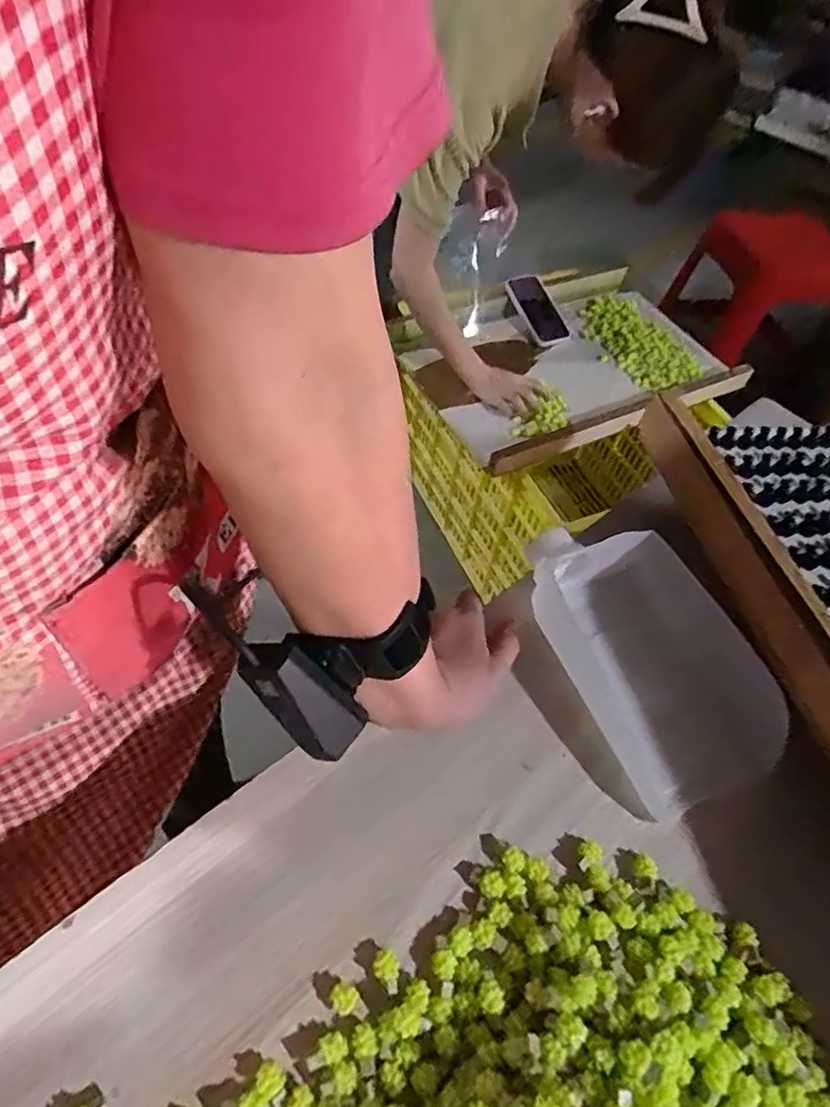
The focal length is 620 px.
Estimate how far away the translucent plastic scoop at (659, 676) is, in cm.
43.2
